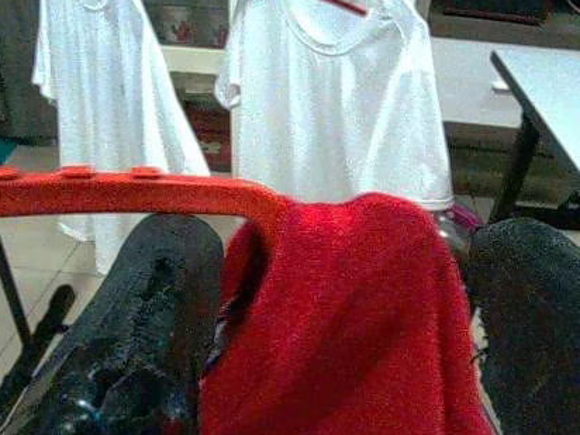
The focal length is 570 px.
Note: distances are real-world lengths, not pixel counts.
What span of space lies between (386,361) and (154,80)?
0.618m

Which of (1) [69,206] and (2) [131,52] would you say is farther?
(2) [131,52]

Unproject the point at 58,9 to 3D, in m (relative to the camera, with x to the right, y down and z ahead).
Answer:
(-0.340, -0.307, 0.833)

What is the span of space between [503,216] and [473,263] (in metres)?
0.734

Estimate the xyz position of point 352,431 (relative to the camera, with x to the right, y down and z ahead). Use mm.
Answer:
(14, 46, 123)

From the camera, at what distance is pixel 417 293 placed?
11.0 centimetres

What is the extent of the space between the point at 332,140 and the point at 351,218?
2.229 ft

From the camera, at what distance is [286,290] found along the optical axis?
11.2 centimetres

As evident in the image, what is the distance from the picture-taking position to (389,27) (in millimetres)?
645

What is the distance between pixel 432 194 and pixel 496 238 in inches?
24.22

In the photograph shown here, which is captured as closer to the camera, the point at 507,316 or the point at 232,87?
the point at 507,316

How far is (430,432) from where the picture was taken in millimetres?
114

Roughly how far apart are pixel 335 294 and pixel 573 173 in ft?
1.491

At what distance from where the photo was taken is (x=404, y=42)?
632 millimetres

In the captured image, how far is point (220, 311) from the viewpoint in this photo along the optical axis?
0.105 m

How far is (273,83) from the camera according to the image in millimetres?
833

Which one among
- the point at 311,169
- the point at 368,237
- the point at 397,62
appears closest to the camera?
the point at 368,237

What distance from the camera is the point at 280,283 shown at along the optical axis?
111 millimetres

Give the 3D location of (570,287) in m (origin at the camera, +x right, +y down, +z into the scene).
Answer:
(0.036, 0.009, 0.073)

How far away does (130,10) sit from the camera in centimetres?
67.1

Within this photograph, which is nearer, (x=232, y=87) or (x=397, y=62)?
(x=397, y=62)

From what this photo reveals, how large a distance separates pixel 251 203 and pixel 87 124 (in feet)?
2.638

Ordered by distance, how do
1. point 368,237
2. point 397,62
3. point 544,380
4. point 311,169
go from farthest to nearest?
point 311,169
point 397,62
point 368,237
point 544,380
